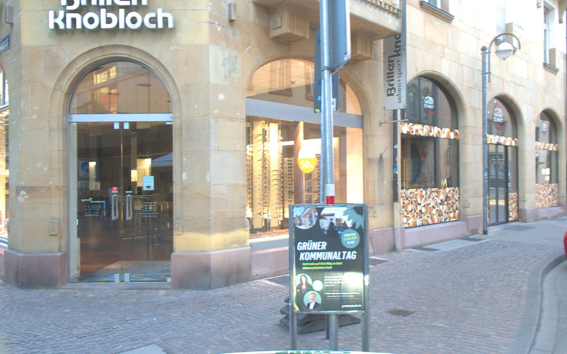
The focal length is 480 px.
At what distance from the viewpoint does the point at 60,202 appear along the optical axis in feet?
21.2

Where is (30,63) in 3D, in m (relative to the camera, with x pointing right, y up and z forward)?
(-3.48, 1.42, 6.44)

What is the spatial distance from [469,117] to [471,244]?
333 centimetres

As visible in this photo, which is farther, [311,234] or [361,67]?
[361,67]

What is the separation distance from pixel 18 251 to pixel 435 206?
862 cm

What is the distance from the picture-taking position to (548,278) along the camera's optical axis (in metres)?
7.51

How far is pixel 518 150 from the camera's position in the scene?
1507 centimetres

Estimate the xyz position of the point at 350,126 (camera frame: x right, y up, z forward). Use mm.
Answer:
(1180, 864, 8987)

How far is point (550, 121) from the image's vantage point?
18162 millimetres

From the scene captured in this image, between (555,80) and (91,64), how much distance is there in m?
16.4

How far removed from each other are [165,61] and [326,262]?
12.5 feet

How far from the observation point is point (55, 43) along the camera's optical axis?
6430 millimetres

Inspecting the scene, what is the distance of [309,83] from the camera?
10.4 meters

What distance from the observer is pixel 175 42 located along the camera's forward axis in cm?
646

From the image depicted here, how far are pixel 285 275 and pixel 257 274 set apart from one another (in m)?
0.63

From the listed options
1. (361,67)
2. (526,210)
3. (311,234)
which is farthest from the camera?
(526,210)

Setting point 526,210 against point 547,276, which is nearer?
point 547,276

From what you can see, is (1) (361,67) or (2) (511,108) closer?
(1) (361,67)

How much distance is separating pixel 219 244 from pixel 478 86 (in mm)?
8996

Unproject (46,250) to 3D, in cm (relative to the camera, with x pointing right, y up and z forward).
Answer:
(-326, -98, 642)

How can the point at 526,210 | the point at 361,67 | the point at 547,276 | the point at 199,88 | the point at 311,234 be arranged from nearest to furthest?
the point at 311,234, the point at 199,88, the point at 547,276, the point at 361,67, the point at 526,210

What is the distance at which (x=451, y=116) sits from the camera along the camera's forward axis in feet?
40.8

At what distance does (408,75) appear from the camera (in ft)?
33.0
